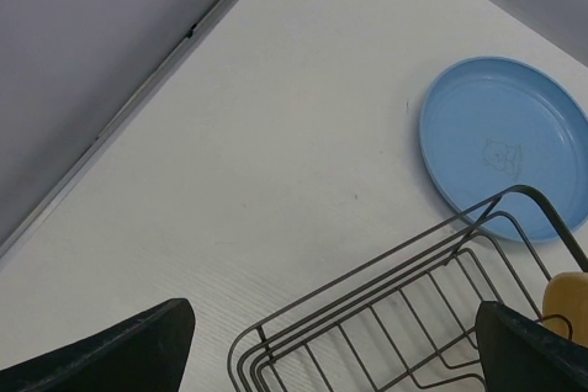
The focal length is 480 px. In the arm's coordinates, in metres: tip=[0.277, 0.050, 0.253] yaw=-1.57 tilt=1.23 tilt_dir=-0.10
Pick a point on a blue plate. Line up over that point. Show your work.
Blue plate: pixel (501, 127)
Where the gripper would land: (260, 374)
Gap right in the picture ≈ 0.225 m
Gap up in the picture ≈ 0.253 m
Picture right, in the arm's axes = (cos(yaw), sin(yaw)) = (cos(-1.57), sin(-1.57)) = (0.001, -1.000)
Picture up, in the arm's axes = (-sin(yaw), cos(yaw)) = (1.000, 0.001)
Move = gap right × picture right + gap up × picture up = 0.225 × (0.001, -1.000) + 0.253 × (1.000, 0.001) = (0.253, -0.225) m
Target = tip + move = (0.277, 0.050) + (0.253, -0.225) = (0.530, -0.175) m
Length of the move = √(0.253² + (-0.225)²) = 0.339 m
Lined up to begin with (within 0.02 m)? 0.339 ≥ 0.02, so no
